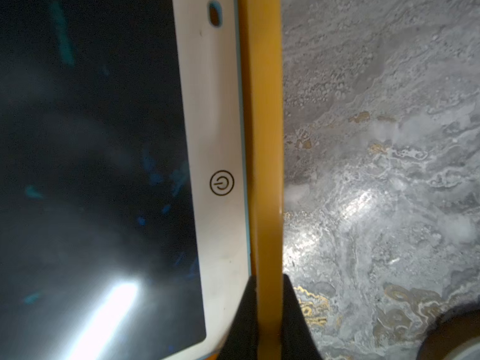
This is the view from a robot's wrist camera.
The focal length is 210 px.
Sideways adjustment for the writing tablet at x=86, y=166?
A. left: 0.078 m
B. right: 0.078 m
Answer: A
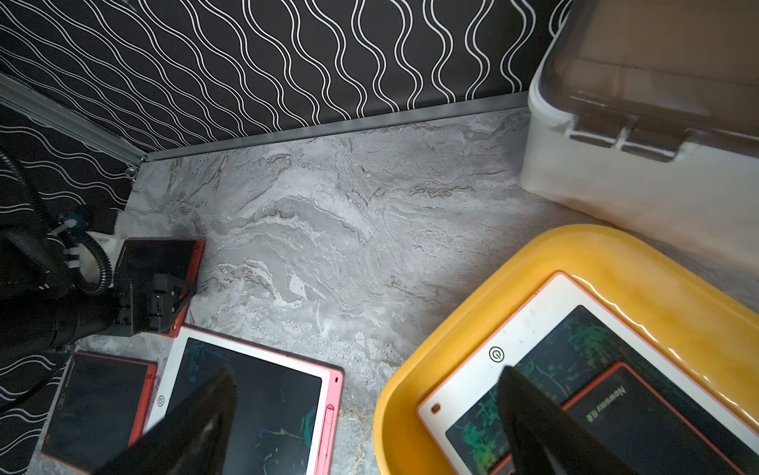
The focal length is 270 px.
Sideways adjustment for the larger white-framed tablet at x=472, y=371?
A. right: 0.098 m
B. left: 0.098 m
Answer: A
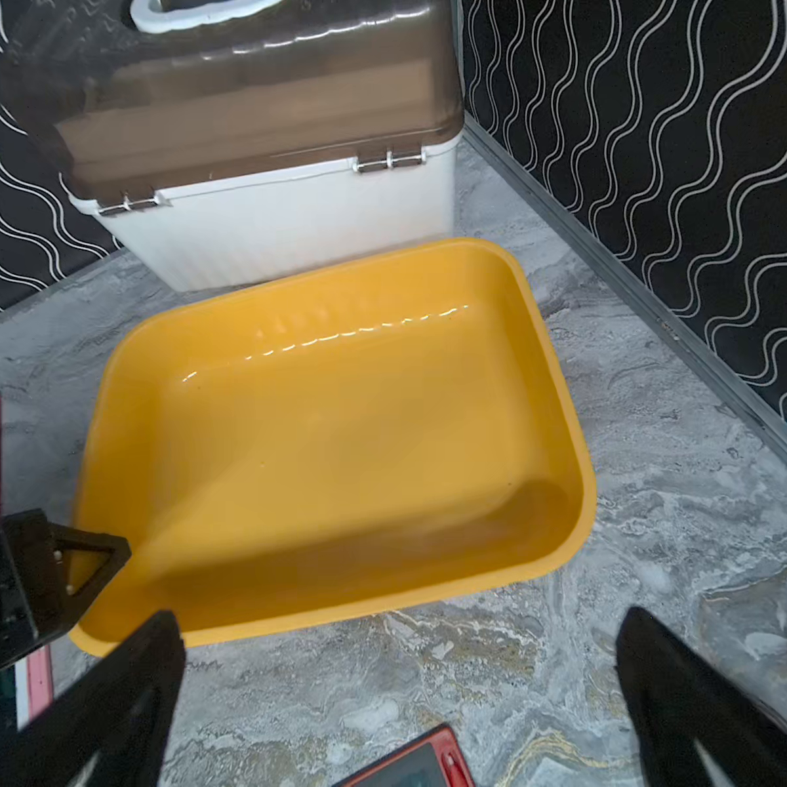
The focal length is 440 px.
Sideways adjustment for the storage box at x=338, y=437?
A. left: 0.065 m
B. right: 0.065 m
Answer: A
